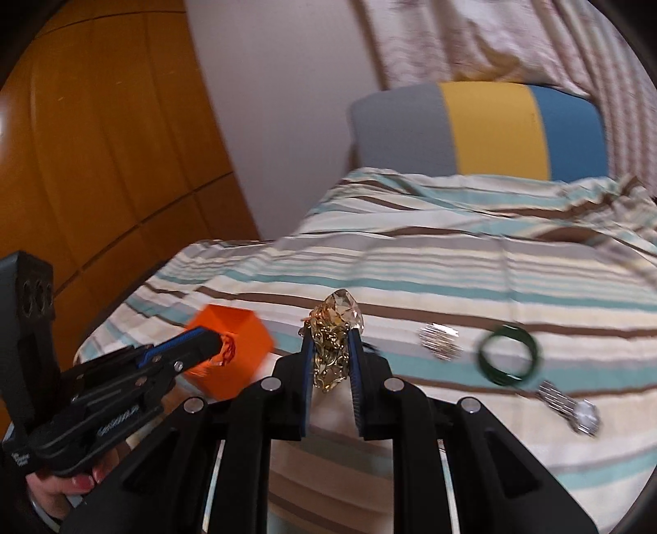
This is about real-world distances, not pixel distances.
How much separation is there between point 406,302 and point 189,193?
1356 mm

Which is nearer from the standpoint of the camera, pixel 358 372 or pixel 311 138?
pixel 358 372

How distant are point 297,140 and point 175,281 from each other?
1.05m

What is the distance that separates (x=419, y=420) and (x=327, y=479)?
0.15 metres

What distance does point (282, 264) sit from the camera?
45.6cm

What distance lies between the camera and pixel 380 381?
81 mm

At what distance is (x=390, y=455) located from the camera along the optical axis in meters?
0.16

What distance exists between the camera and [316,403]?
215 mm

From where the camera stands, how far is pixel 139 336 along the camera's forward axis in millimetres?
399

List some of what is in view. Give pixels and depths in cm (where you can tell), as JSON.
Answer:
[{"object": "silver watch", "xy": [573, 409]}, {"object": "green bangle", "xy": [509, 360]}, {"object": "orange box", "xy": [234, 349]}, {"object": "large amber crystal", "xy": [339, 325], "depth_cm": 13.0}]

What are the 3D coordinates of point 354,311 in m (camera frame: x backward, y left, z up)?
(-0.137, -0.015, -0.020)

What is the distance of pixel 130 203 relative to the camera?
35.05 inches

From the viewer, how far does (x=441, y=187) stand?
0.75m

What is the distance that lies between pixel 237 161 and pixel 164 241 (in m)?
0.73

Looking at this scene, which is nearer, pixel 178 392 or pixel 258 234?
pixel 178 392

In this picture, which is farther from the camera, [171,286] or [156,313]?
[171,286]

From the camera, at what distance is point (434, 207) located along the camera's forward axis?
2.073ft

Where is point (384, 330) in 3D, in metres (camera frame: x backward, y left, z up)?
(-0.276, -0.064, -0.062)
